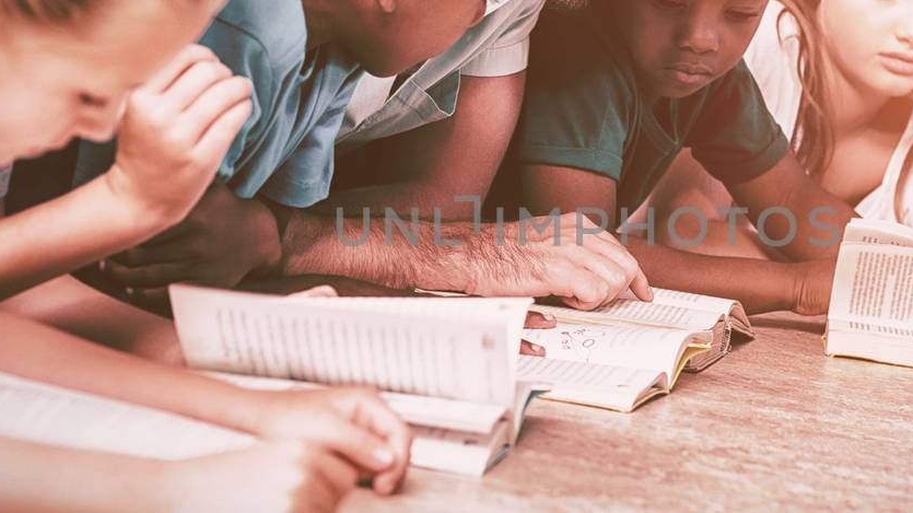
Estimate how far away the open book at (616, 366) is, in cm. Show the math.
Opposite edges: (519, 361), (683, 370)
Real size ≈ 25.8 cm
Size in the image = √((683 − 519)² + (370 − 361)²) = 164 px
Focal length ≈ 1260 px
Depth = focal length × real size ÷ size in the image = 1260 × 25.8 ÷ 164 = 198.2 cm
